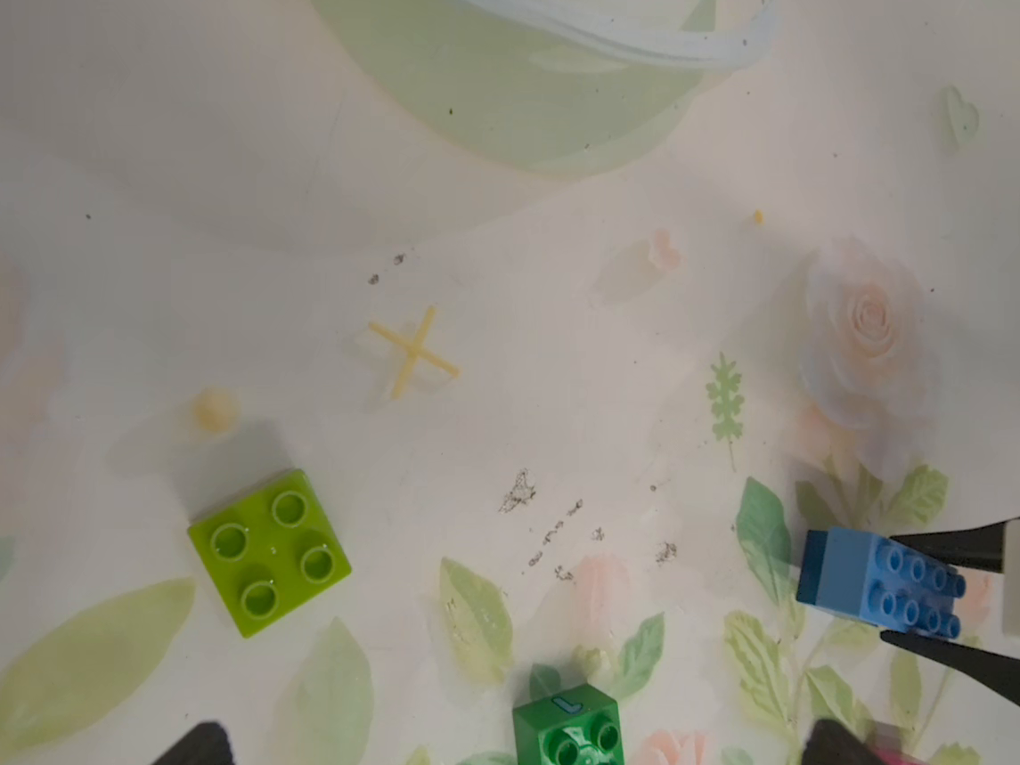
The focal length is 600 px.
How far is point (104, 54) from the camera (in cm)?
17.0
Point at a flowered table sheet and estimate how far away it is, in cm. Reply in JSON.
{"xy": [39, 215], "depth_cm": 16.1}
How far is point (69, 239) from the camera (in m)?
0.163
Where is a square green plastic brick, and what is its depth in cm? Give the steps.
Position in the image: (271, 553)
Edges: (242, 497), (300, 606)
Apparent size = √((300 - 242)² + (606 - 497)²) = 123 px
Actual size ≈ 3.2 cm
Distance = focal length · actual size / apparent size = 600 · 3.2 / 123 = 15.6 cm
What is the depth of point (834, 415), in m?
0.296
